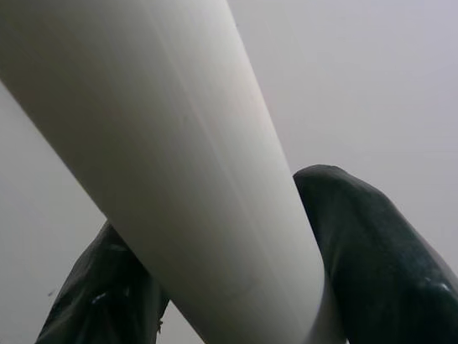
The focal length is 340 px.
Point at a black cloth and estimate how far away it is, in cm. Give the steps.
Pixel: (376, 259)
Edge pixels: (331, 283), (432, 249)
Apparent size = √((432 - 331)² + (283 - 249)²) = 107 px
Real size ≈ 1.9 cm
Distance from the camera = focal length · real size / apparent size = 340 · 1.9 / 107 = 6.0 cm
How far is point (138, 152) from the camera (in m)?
0.061
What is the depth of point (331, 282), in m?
0.068
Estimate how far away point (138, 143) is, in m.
0.060
